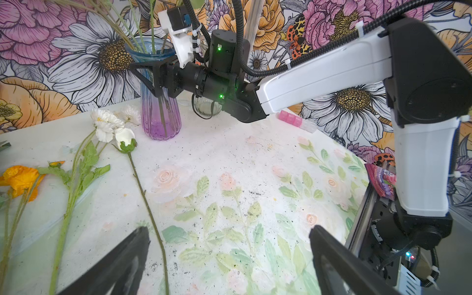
1. Suppose you trimmed away the left half of the picture. Would most of the vase at (159, 112) remain? Return JSON.
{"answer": "no"}
2. If the vase at (159, 112) must end up exactly halfway across the photo, which way does it travel, left or right? Return JSON.
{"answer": "right"}
3. In a coordinate system for this image where y increases upward, would the smooth stem at (136, 177) get a lower y value than the vase at (159, 112)? Return JSON.
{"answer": "yes"}
